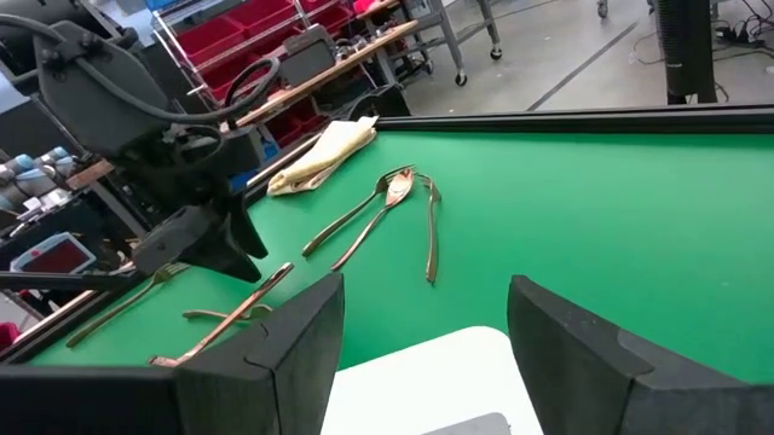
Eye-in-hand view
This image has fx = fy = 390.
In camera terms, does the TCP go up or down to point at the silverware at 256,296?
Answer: down
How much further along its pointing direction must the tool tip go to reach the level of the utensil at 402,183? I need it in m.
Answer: 0.365
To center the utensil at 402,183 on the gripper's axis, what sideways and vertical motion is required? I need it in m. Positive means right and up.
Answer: [0.005, -0.070]
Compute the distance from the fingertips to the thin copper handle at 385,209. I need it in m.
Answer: 0.351
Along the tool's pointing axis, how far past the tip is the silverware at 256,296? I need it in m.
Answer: 0.256
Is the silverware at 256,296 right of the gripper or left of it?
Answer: left
